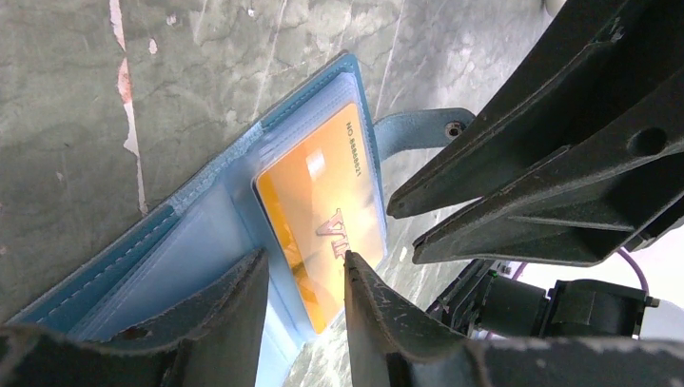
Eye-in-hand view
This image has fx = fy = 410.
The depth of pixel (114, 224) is 10.4 cm.
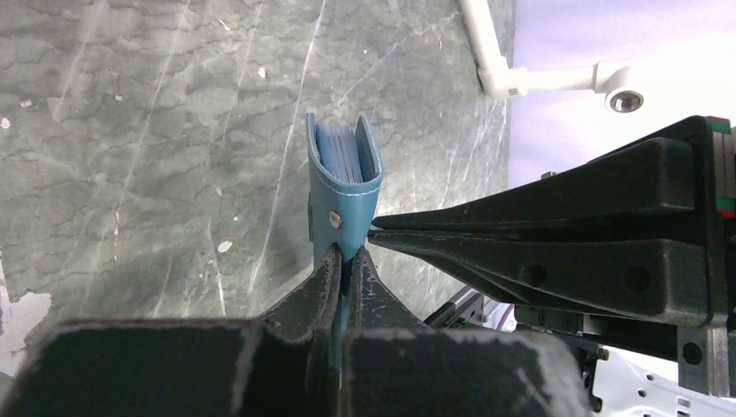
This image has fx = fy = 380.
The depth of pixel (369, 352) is 3.2 cm.
